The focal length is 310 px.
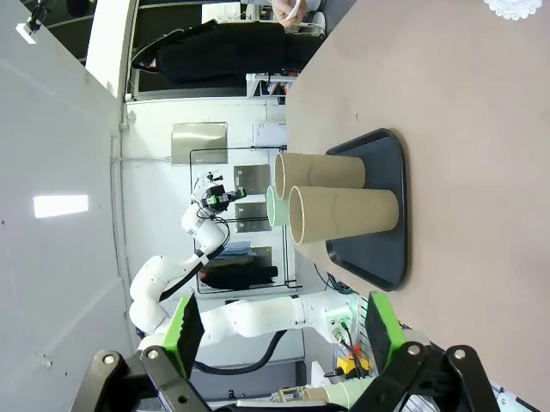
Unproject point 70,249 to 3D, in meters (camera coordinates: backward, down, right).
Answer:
(-2.402, 0.324, -1.933)

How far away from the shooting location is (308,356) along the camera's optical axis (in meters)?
4.289

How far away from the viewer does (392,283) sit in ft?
1.552

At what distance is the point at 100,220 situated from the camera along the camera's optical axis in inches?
125.53

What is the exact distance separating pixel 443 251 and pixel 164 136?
4.296 metres

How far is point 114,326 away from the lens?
3.232 m

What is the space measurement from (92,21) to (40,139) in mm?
2698

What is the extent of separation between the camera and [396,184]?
454mm

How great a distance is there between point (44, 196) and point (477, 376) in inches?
108.12

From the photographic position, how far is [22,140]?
1.649 metres

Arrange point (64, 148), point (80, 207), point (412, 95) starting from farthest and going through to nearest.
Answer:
1. point (80, 207)
2. point (64, 148)
3. point (412, 95)

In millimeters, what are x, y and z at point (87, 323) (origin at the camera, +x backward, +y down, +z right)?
(-2550, 1083, -1917)

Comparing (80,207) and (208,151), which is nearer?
(80,207)

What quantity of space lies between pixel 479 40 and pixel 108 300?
3.876m

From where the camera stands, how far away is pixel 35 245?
184.0 centimetres

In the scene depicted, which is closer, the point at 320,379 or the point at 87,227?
the point at 320,379

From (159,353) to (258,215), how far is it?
425.4 centimetres

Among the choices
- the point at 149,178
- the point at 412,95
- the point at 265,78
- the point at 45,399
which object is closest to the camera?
the point at 412,95

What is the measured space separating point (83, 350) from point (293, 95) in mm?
2904

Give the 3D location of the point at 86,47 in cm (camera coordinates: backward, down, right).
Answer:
(-330.1, -232.2, -270.1)

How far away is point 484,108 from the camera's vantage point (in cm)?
27.0

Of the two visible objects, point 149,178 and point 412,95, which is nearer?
point 412,95

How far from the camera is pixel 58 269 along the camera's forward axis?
7.051ft
